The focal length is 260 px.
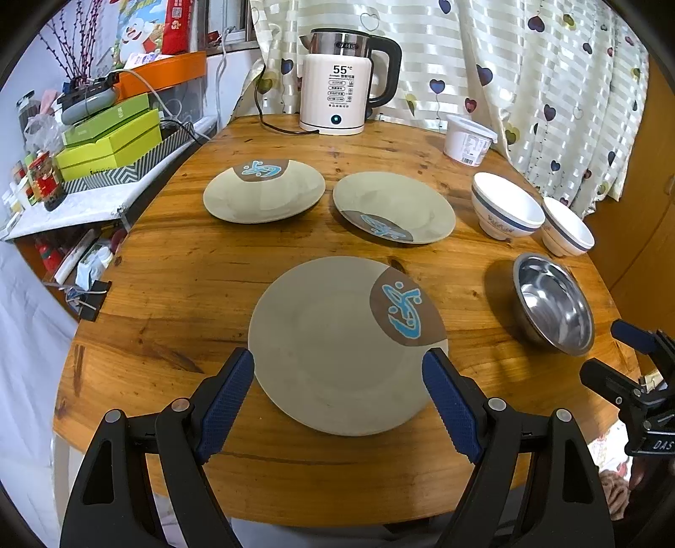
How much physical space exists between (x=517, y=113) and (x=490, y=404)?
2.897 feet

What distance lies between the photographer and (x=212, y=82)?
0.52 meters

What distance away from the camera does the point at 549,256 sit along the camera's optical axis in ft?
0.98

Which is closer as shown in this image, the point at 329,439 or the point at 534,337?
the point at 329,439

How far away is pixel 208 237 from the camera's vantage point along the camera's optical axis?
0.26m

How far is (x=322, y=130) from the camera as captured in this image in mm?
466

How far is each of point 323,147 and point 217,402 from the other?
45.2 cm

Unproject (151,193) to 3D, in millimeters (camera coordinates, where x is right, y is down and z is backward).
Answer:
(-355, -172, -385)

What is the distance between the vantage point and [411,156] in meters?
0.44

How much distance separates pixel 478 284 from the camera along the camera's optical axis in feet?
0.81

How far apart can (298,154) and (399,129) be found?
1.074ft

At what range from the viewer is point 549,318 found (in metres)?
0.22

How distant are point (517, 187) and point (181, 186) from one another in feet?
1.63

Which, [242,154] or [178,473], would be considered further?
[242,154]

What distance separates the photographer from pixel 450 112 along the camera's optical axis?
59.3 centimetres

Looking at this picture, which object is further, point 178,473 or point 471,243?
point 471,243

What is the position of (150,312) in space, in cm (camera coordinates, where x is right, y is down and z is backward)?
(-16.8, 2.8, -19.1)

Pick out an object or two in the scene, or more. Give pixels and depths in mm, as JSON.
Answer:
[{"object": "near-edge plate", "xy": [346, 346], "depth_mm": 189}]
